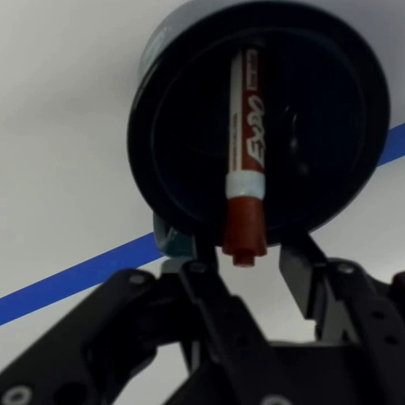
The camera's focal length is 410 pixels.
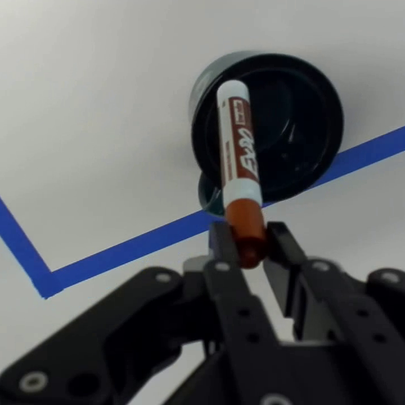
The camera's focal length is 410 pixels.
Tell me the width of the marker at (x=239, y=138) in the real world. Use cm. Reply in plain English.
Just about 1.8 centimetres.

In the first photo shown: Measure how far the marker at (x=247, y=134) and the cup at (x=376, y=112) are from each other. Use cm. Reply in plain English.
About 5.2 centimetres apart.

